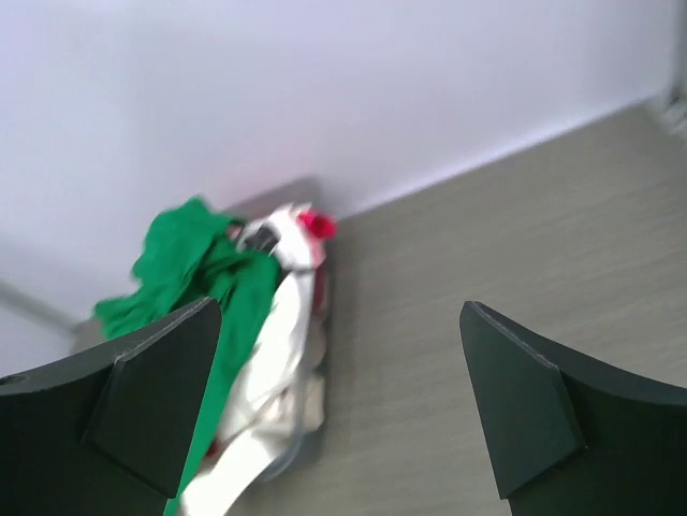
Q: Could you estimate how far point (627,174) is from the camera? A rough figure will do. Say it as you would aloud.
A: Forty-eight centimetres
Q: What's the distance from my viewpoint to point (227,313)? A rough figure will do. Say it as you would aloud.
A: Forty-five centimetres
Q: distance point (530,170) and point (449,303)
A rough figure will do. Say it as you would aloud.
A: Twenty-two centimetres
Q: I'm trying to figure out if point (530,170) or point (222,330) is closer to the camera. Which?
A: Point (222,330)
